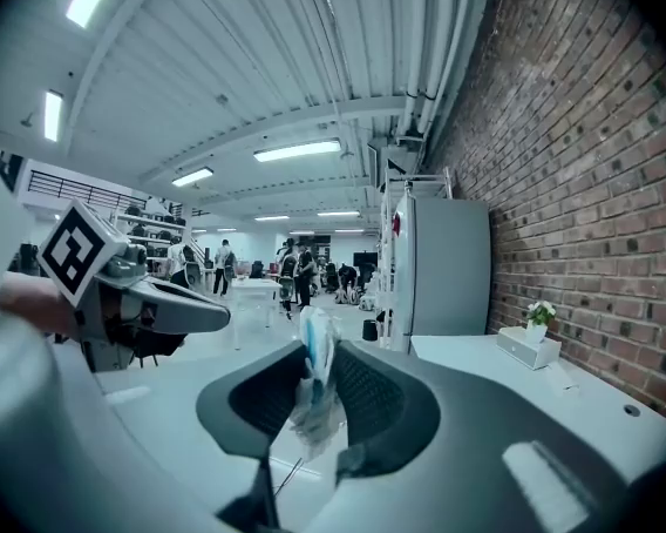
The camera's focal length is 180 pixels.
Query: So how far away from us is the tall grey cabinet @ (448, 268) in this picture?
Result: Approx. 0.93 m
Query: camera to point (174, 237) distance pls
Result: Approx. 3.42 m
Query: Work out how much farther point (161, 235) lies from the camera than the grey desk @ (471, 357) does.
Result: Approx. 2.62 m
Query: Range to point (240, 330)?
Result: Approx. 2.38 m
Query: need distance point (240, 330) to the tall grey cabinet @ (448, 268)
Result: Approx. 2.67 m
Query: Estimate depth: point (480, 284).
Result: Approx. 0.89 m
